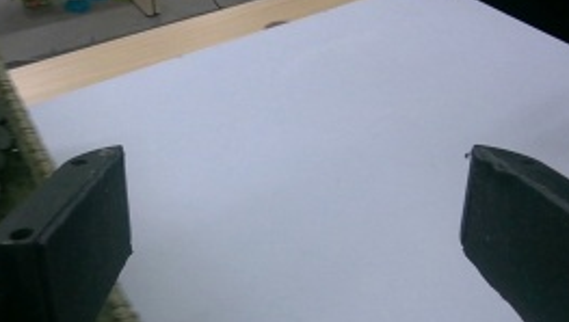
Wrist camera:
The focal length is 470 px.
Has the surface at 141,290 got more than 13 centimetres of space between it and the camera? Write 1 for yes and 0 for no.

1

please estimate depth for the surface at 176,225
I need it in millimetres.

Maybe 328 millimetres.

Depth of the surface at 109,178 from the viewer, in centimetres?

About 8.9 centimetres from the camera.

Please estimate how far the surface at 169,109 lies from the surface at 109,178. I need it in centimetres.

33.8 centimetres or so.

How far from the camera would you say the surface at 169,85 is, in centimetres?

About 43.9 centimetres from the camera.

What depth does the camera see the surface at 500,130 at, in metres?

0.430 metres from the camera.

